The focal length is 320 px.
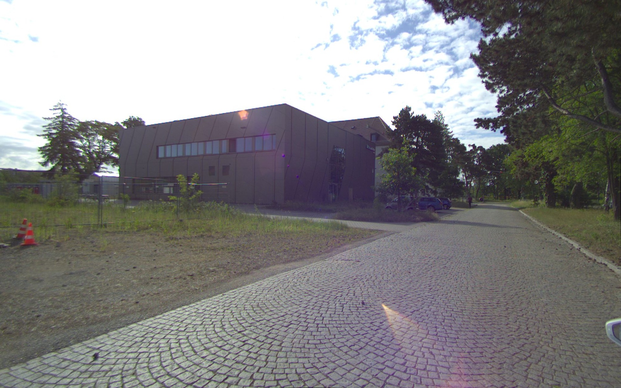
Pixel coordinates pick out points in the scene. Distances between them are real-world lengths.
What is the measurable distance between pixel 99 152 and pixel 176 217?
79254 mm

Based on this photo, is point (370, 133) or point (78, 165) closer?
point (370, 133)

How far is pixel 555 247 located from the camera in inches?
374

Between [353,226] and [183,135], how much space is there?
32.7m

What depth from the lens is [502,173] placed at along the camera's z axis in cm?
4402

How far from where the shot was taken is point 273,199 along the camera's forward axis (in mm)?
27880

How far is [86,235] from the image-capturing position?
9360 millimetres

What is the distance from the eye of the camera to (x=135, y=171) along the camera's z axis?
45146 mm

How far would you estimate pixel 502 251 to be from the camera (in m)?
8.66

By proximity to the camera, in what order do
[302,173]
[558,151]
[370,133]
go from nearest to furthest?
[558,151]
[302,173]
[370,133]

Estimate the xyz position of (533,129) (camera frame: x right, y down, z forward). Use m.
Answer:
(11.42, -3.31, 16.48)

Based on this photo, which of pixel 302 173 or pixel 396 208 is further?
pixel 302 173

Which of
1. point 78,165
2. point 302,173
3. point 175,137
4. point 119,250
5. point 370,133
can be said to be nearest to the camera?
point 119,250

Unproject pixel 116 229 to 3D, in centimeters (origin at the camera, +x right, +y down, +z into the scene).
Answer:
(-676, 109, 1099)

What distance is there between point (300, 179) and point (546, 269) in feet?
95.9

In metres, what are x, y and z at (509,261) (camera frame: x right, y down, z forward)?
(4.59, 1.45, 7.43)

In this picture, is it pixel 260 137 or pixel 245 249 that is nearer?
pixel 245 249

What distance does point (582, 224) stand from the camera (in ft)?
44.8

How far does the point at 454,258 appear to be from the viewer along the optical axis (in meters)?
7.47

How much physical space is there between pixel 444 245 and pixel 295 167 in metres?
26.0

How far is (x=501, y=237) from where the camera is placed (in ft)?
37.2

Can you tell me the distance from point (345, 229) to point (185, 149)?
109ft

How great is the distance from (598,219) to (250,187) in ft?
91.4
